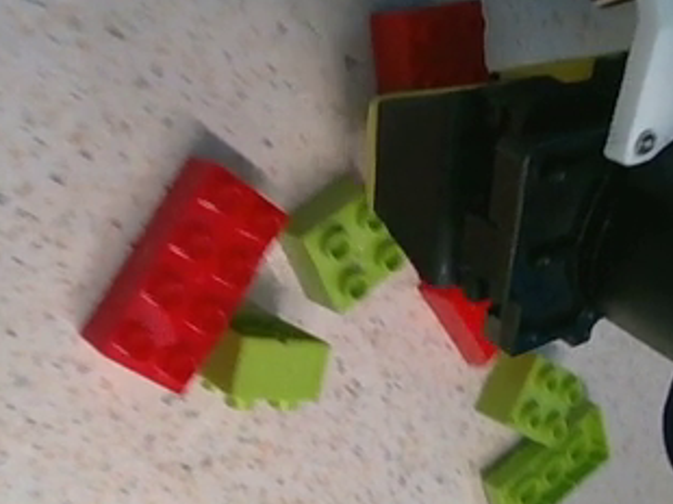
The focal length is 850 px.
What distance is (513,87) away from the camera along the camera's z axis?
21.2 cm

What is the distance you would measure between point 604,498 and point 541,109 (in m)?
0.277

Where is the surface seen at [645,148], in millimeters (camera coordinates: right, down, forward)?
(71, -24, 202)

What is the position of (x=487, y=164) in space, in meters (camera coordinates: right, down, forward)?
(0.039, -0.023, 0.226)

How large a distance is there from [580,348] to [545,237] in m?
0.195

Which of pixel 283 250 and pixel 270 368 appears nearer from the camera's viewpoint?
pixel 270 368

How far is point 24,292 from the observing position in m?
0.235

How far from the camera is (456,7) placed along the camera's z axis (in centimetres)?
27.3

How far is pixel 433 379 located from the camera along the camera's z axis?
0.337 metres

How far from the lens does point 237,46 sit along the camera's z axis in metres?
0.257

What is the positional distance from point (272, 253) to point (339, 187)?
0.031 meters

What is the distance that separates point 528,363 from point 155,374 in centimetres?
16.4

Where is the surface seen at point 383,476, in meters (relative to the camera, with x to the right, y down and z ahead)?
(0.018, 0.088, 0.333)

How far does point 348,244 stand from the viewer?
0.270 m

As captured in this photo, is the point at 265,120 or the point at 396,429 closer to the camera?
the point at 265,120

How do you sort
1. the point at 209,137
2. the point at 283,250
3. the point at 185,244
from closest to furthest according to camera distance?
the point at 185,244 < the point at 209,137 < the point at 283,250

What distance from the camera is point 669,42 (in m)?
0.190

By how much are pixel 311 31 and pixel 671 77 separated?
0.117 metres

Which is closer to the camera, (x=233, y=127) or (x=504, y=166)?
(x=504, y=166)

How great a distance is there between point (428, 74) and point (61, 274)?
12.9cm

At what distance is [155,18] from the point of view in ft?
0.789

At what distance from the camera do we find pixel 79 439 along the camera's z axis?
0.835 ft

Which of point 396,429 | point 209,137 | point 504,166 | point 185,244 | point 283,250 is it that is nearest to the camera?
point 504,166
